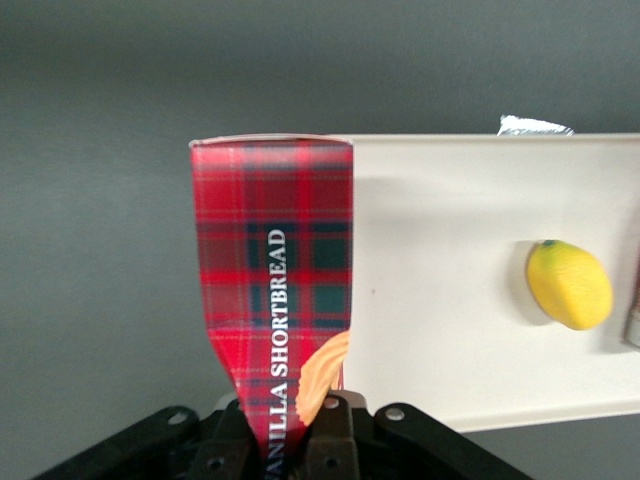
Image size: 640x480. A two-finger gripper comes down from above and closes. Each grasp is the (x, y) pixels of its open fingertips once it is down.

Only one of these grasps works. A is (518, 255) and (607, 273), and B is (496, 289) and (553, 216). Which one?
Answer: A

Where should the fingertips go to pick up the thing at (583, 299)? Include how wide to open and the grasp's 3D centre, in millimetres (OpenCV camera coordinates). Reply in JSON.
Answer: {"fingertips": [[538, 321], [594, 250]], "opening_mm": 79, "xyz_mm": [212, 36, 336]}

